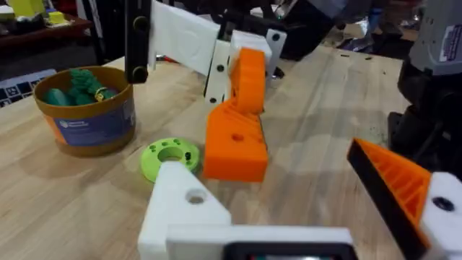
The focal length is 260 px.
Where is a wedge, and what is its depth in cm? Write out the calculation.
Location: (234, 144)
Opposite edges: (206, 139), (265, 143)
Apparent size = √((265 - 206)² + (143 - 139)²) = 59 px
Real size ≈ 3.8 cm
Depth = focal length × real size / apparent size = 260 × 3.8 / 59 = 16.7 cm
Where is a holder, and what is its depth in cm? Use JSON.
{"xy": [151, 162], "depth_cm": 38.2}
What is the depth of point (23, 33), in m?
1.227
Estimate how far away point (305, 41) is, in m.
0.356
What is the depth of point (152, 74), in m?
0.677
